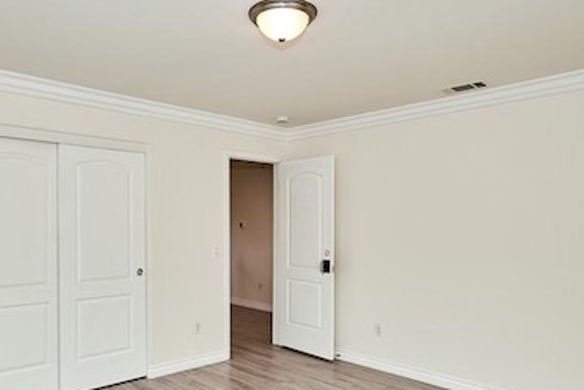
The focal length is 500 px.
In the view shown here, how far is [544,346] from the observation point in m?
3.86

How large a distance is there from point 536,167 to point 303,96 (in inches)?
72.1

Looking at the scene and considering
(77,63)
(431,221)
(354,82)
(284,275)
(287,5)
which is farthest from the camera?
(284,275)

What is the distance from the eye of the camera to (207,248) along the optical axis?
4791 mm

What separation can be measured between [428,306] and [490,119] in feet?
5.36

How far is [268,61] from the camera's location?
3.33 metres

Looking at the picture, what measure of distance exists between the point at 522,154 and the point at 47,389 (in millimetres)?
4070

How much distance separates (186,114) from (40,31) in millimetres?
1939

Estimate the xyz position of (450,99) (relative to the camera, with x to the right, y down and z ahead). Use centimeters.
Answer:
(128, -76, 439)

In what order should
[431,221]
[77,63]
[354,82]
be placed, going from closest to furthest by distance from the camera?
1. [77,63]
2. [354,82]
3. [431,221]

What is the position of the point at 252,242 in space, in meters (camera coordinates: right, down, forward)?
(-0.68, 0.79, 8.19)

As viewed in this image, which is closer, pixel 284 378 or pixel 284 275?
pixel 284 378

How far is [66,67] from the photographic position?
11.0ft

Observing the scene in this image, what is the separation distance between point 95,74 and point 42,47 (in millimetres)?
556

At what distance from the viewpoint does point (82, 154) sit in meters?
3.93

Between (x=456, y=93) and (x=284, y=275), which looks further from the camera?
(x=284, y=275)

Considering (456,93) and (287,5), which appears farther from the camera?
(456,93)

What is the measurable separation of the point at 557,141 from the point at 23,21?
3.59m

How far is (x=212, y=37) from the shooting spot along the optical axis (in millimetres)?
2892

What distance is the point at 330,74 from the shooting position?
11.9 ft

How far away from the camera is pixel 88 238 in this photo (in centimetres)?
392

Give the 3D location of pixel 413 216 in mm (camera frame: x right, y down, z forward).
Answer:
(1069, 211, 4658)

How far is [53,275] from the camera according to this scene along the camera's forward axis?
369cm
